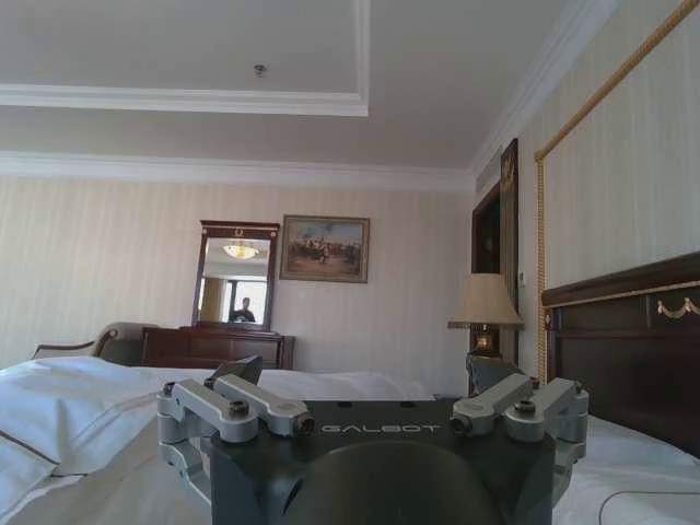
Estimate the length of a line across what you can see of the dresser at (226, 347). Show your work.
Real size ≈ 119.8 cm
Endpoints: (143, 347), (293, 348)
Apparent size = √((293 − 143)² + (348 − 347)²) = 150 px
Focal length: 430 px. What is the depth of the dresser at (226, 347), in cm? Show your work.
Distance from the camera = focal length × real size / apparent size = 430 × 119.8 / 150 = 343.4 cm
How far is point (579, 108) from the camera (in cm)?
197.2
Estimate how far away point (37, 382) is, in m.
0.652
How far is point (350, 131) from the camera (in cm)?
339.7
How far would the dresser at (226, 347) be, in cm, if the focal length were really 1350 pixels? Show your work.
Distance from the camera = focal length × real size / apparent size = 1350 × 119.8 / 150 = 1078.2 cm
